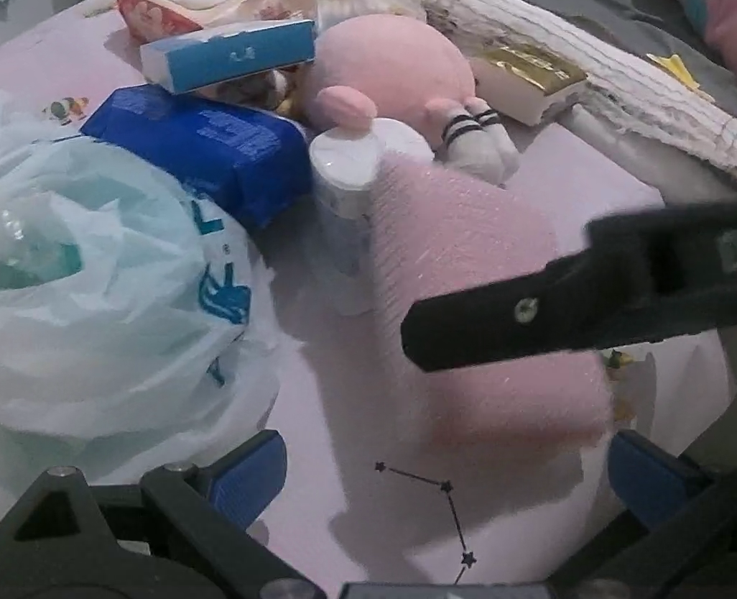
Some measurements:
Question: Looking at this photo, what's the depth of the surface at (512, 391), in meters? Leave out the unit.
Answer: 0.143

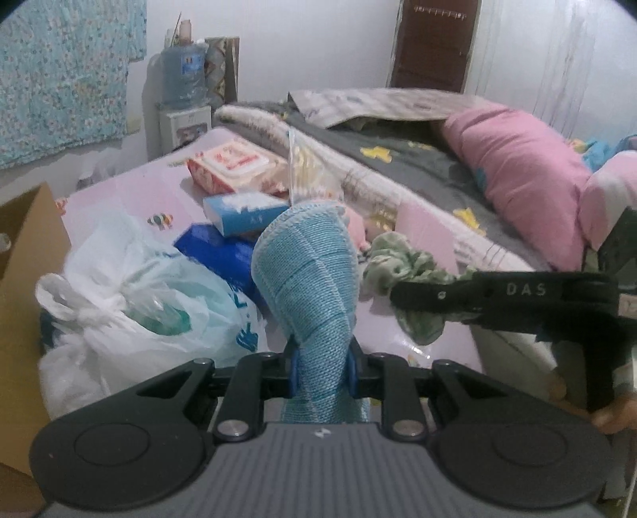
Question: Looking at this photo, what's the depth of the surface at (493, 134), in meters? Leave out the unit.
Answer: 0.450

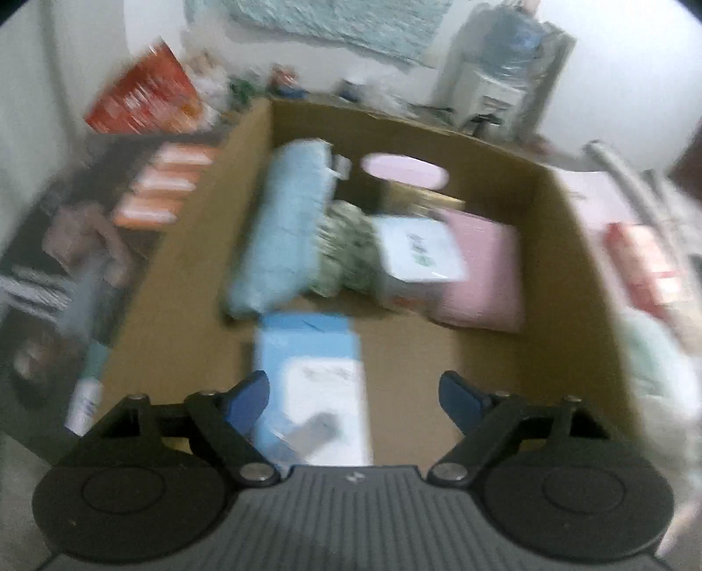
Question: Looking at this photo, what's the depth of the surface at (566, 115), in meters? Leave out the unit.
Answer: 1.484

